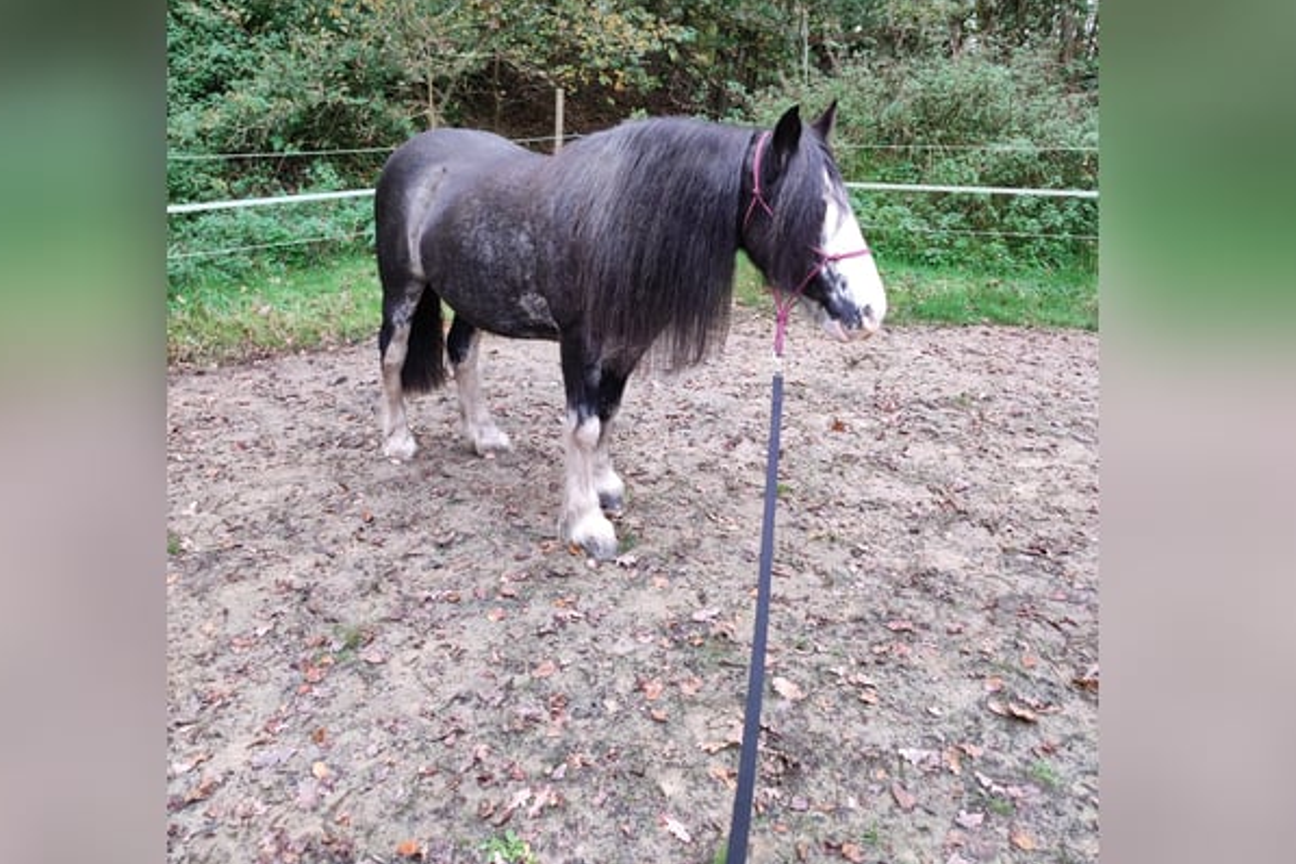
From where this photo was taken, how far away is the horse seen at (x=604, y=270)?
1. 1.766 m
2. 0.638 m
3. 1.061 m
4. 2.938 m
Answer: 4
